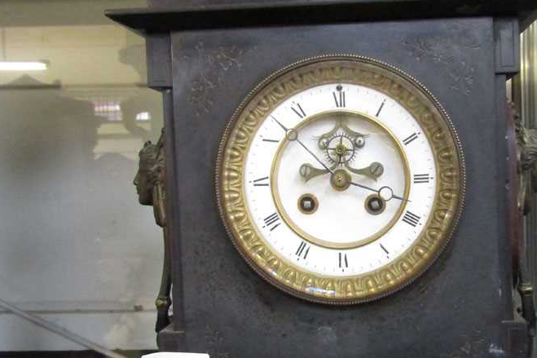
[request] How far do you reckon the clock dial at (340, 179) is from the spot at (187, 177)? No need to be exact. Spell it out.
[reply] ninety-five millimetres
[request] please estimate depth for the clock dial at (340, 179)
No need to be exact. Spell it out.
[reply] five hundred eighty-four millimetres
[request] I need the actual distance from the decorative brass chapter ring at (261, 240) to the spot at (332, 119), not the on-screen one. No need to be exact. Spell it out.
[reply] eighty-seven millimetres
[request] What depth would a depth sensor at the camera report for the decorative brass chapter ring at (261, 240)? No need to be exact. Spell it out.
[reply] five hundred eighty-five millimetres
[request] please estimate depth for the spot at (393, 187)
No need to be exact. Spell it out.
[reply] five hundred eighty-nine millimetres
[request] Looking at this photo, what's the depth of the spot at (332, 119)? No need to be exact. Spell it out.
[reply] five hundred ninety-one millimetres
